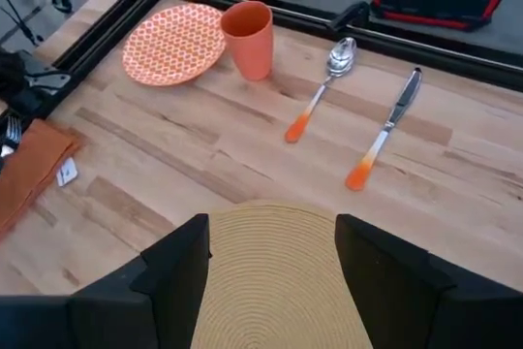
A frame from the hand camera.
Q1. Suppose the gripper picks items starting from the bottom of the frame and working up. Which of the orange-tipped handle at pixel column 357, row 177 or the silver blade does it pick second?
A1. The silver blade

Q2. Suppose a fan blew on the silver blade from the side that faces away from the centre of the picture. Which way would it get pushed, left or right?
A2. Left

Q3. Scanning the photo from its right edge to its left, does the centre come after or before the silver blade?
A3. After

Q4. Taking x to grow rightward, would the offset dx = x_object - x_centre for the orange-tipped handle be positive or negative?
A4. Positive

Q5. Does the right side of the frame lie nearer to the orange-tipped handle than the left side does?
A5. Yes

